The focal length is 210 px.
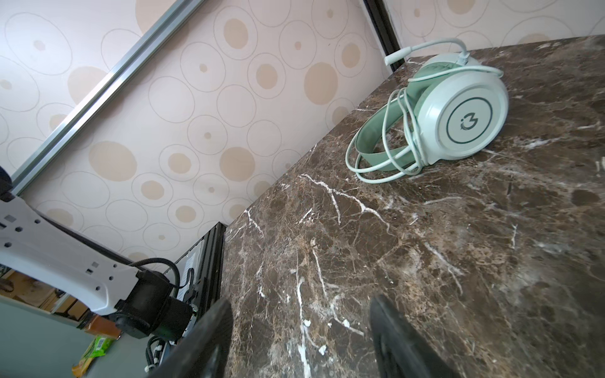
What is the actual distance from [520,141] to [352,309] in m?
0.277

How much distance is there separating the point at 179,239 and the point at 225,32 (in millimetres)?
588

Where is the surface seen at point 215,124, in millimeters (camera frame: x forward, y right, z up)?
(590, -241, 161)

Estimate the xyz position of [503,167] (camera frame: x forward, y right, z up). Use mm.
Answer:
(248, 236, 21)

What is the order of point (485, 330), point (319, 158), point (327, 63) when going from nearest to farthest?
point (485, 330)
point (319, 158)
point (327, 63)

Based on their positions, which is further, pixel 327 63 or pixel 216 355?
pixel 327 63

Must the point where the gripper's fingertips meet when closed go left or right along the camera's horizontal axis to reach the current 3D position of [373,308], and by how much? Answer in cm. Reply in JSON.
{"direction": "right", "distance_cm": 3.1}

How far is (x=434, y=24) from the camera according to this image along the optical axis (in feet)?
1.554

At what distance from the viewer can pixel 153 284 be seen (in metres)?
0.383

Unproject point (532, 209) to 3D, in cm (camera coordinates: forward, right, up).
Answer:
(20.7, 22.6, -2.1)

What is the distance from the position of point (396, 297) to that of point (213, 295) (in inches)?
15.11

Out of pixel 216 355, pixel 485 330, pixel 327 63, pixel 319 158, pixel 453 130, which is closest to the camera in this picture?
pixel 216 355

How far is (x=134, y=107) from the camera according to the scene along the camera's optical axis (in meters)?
0.528

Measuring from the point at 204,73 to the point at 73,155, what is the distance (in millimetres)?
382

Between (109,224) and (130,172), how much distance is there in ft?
0.574

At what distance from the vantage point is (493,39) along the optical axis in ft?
1.290

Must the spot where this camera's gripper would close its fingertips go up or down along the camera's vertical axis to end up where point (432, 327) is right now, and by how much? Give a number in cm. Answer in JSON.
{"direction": "down", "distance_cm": 7.4}

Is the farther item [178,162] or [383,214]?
[178,162]

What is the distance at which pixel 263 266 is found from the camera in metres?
0.413

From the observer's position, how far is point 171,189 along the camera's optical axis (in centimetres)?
63.0

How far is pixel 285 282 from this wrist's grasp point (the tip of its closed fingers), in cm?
27.5

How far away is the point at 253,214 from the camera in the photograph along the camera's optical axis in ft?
1.914

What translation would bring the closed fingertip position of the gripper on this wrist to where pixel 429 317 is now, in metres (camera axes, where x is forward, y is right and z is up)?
(0.110, 0.124, -0.068)

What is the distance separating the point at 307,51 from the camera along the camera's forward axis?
22.72 inches

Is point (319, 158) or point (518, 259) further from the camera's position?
point (319, 158)

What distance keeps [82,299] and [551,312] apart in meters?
0.552

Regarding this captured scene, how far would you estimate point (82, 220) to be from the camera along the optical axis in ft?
1.972
